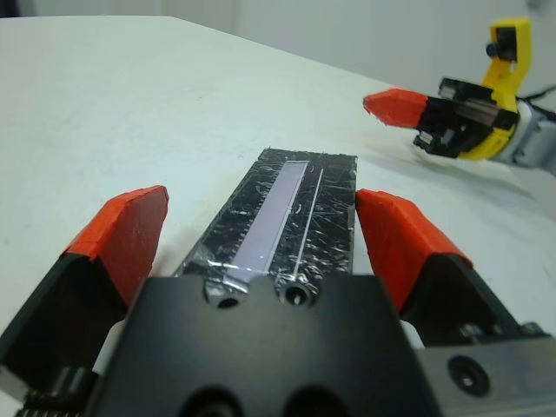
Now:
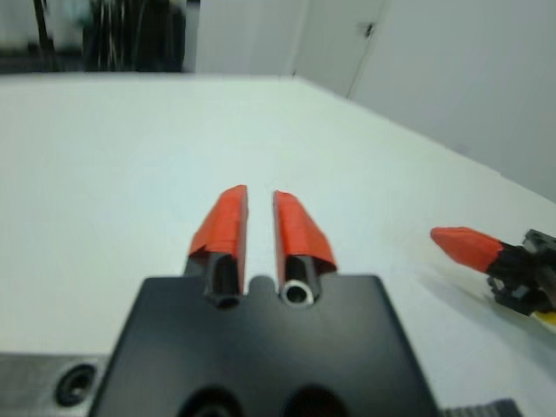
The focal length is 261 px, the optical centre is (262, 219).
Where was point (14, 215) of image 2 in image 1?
out of view
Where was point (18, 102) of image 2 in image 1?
out of view
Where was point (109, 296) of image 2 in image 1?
out of view
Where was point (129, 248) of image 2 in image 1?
out of view
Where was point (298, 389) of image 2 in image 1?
on the gripper
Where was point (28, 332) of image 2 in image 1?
out of view
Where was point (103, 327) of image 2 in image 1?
out of view
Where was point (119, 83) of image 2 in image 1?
out of view
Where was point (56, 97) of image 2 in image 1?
out of view
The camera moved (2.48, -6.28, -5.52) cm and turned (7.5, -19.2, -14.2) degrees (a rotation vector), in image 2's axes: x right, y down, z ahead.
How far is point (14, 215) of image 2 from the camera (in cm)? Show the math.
Same point in image 1: out of view, so can't triangulate
Depth ≈ 21.1 cm
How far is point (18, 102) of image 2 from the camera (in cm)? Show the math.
Same point in image 1: out of view, so can't triangulate
Depth ≈ 35.6 cm
